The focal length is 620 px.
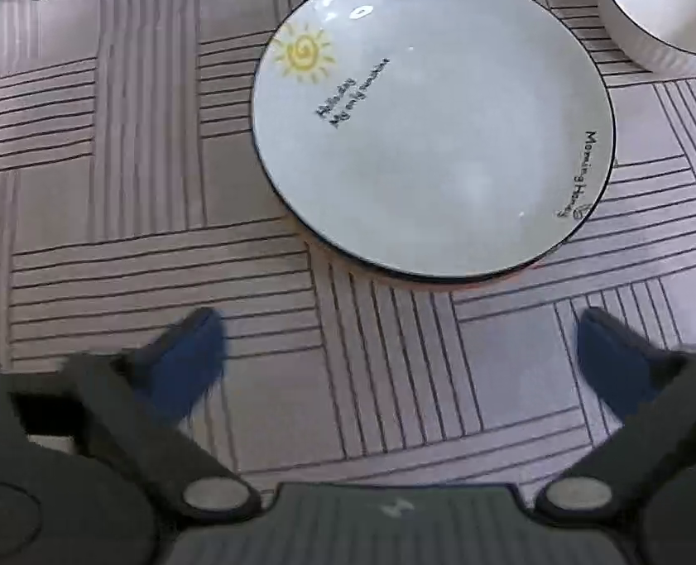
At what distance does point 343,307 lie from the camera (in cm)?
33.2

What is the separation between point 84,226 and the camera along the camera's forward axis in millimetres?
346

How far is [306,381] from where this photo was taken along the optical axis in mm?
318

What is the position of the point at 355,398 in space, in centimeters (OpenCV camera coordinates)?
(0.3, 6.0, 31.5)

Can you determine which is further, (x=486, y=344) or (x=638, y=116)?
(x=638, y=116)

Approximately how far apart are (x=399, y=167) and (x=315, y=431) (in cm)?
15.6

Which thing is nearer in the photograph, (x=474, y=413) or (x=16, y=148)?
(x=474, y=413)

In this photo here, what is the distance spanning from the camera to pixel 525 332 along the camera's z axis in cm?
32.7

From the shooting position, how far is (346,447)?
1.006 ft

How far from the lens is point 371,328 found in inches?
12.88

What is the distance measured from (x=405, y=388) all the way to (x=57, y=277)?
205mm

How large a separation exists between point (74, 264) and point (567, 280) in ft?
0.926

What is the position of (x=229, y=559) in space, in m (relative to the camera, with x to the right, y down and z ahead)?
(-0.012, 0.028, 0.056)

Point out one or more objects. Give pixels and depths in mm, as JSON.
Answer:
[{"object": "wide white bowl", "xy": [677, 17], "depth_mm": 390}, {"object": "yellow sun", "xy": [305, 54], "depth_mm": 345}]

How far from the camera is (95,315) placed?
329 mm

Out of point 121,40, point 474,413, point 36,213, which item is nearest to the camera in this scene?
point 474,413

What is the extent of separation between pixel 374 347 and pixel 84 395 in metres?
0.244

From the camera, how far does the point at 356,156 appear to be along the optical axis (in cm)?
35.3
